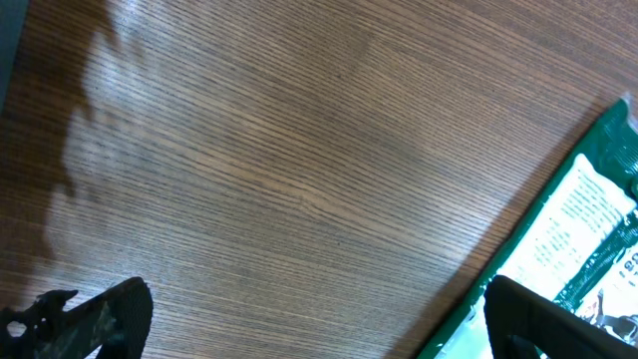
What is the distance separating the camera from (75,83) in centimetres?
14.6

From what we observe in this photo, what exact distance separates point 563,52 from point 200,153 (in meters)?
0.217

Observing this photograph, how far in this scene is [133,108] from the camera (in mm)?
152

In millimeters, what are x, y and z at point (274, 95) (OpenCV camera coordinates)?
(-23, -43, 164)

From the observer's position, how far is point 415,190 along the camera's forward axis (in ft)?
0.612

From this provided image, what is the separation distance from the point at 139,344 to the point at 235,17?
5.56 inches

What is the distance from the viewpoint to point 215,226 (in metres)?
0.168

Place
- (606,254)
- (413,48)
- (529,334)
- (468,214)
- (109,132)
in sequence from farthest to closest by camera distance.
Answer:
(606,254), (468,214), (413,48), (109,132), (529,334)

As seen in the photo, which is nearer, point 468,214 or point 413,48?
point 413,48

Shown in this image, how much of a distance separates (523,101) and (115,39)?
0.724 feet

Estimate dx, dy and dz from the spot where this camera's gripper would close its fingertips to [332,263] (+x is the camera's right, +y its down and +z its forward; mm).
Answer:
(8, 13, 88)

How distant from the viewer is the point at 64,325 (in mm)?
66

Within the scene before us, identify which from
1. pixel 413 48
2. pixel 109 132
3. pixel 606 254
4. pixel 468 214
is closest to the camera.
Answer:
pixel 109 132

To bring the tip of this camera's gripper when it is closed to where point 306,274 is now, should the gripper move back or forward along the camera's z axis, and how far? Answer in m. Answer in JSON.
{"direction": "forward", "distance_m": 0.086}

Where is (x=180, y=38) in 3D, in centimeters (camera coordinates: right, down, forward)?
(-6.6, -6.7, 15.2)

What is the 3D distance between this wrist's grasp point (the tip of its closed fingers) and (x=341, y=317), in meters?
0.106

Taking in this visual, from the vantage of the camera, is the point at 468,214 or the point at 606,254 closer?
the point at 468,214

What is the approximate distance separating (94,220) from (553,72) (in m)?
0.267

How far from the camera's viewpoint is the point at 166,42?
0.496 ft

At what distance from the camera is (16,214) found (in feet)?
0.491

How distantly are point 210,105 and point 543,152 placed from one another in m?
0.198

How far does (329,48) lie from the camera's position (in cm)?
16.6

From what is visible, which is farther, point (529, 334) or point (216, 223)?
point (216, 223)

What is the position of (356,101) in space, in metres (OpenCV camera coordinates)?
(0.019, -0.042, 0.172)

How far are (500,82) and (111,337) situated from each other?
213 millimetres

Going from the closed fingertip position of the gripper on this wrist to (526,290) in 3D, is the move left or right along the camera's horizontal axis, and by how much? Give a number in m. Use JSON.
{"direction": "right", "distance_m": 0.053}

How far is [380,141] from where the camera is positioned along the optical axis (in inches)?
7.02
